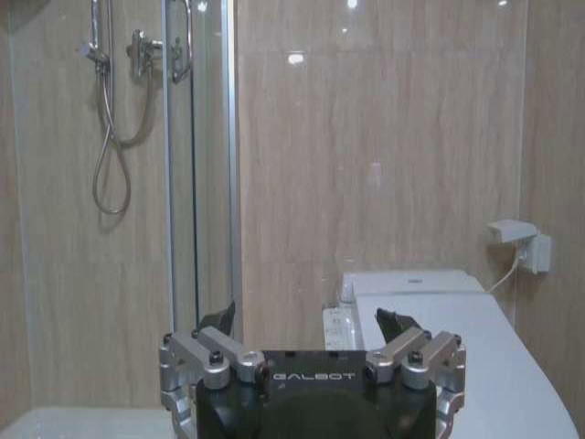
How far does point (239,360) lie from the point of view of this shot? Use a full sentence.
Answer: Point (239,360) is at a depth of 116mm.
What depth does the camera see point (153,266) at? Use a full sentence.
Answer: From where the picture was taken, point (153,266) is about 1062mm away.
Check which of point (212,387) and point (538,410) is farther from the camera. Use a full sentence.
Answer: Of point (212,387) and point (538,410), the one with the larger depth is point (538,410).
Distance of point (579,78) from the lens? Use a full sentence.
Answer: Point (579,78) sits 836mm from the camera.
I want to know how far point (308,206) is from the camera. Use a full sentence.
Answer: The camera sees point (308,206) at a depth of 1046mm.
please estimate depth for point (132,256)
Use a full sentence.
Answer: Point (132,256) sits 1063mm from the camera.
